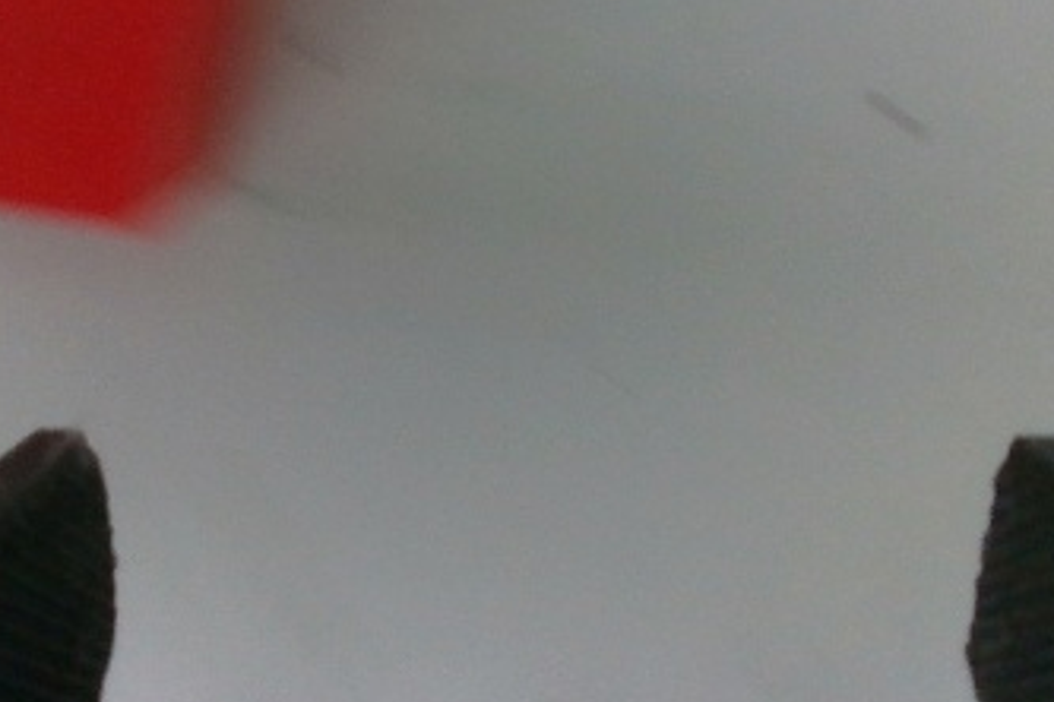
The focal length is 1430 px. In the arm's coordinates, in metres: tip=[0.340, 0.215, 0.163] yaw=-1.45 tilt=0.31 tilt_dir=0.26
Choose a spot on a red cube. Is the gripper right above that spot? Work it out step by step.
Red cube: pixel (36, 52)
Where the gripper would land: (535, 319)
Error right in the picture ≈ -0.067 m
Error up in the picture ≈ 0.044 m
Picture right, in the arm's axes = (cos(yaw), sin(yaw)) = (cos(-1.45), sin(-1.45)) = (0.121, -0.993)
Picture up, in the arm's axes = (-sin(yaw), cos(yaw)) = (0.993, 0.121)
Move = error right · picture right + error up · picture up = -0.067 · (0.121, -0.993) + 0.044 · (0.993, 0.121) = (0.036, 0.072) m
Goal = tip + move = (0.340, 0.215) + (0.036, 0.072) = (0.376, 0.287) m
Distance to move = √(0.036² + 0.072²) = 0.080 m
Lined up (within 0.02 m)? 0.080 ≥ 0.02, so no
